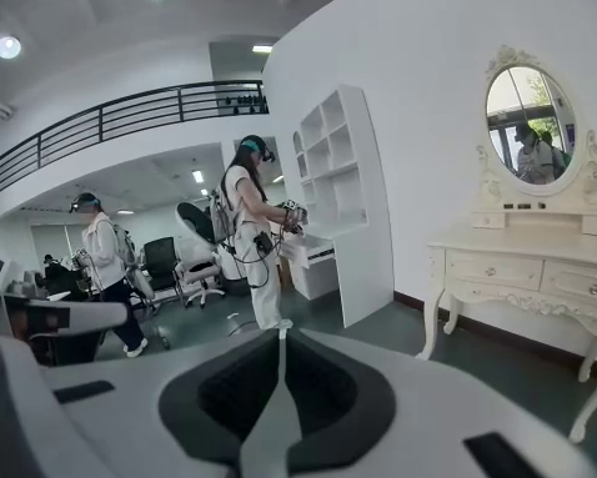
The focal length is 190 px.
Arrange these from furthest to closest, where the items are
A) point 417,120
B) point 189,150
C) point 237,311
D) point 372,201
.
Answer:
1. point 189,150
2. point 237,311
3. point 372,201
4. point 417,120

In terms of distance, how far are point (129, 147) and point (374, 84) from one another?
3691 millimetres

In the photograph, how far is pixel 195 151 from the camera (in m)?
2.963

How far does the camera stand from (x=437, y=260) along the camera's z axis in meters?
0.761

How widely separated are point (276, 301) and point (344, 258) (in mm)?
610

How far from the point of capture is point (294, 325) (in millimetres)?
1585

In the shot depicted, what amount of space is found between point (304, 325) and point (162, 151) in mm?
3391

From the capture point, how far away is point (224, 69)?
123.73 inches

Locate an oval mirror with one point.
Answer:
(535, 125)

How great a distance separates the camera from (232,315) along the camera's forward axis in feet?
6.309

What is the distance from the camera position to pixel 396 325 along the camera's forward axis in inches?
51.91

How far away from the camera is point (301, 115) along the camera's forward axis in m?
2.215

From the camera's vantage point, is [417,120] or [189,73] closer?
[417,120]

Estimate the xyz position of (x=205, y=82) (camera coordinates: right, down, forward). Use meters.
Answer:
(-1.750, -3.046, 2.742)

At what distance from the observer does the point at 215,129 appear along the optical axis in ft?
9.342

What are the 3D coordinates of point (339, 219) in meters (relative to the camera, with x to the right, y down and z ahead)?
(0.433, -0.211, 1.985)

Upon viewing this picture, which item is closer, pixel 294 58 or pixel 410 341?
pixel 410 341

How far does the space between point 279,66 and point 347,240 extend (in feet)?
9.420
